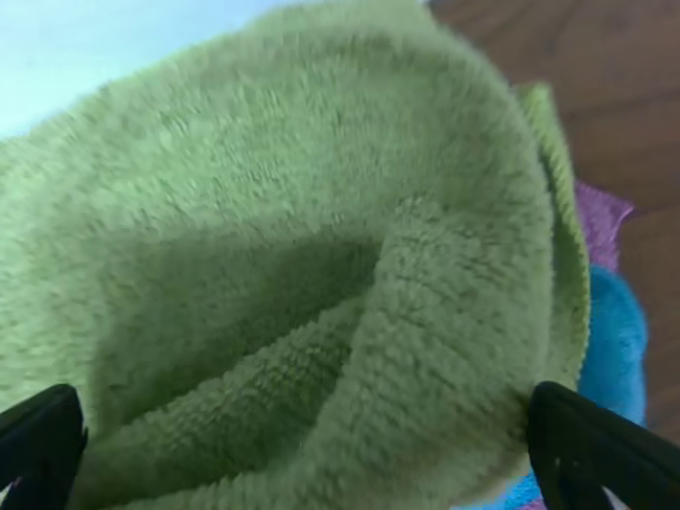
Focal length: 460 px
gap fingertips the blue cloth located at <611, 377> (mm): 111
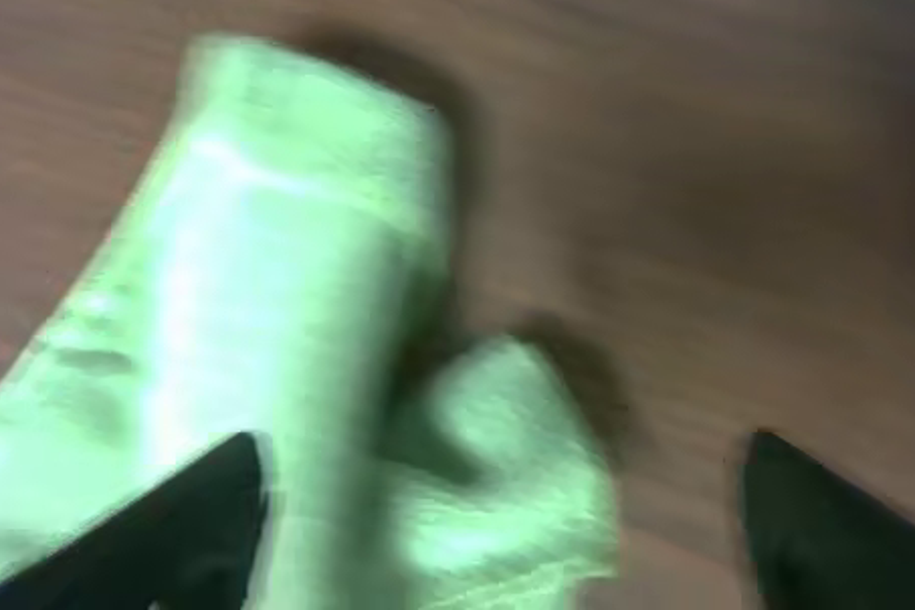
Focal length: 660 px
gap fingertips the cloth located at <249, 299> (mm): 100
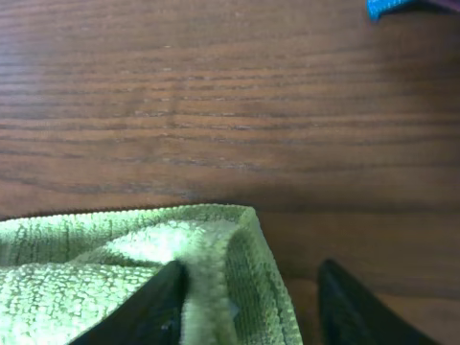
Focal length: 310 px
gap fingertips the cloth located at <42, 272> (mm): 72
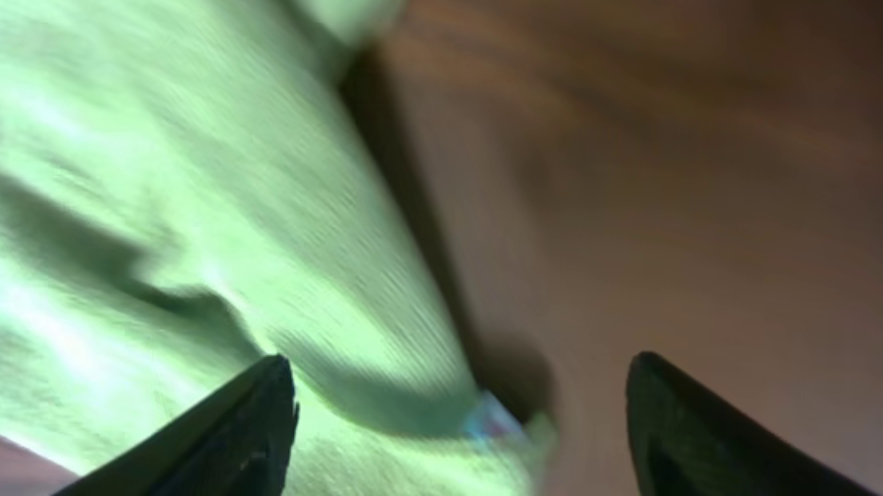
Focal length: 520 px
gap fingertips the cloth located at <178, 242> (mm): 148
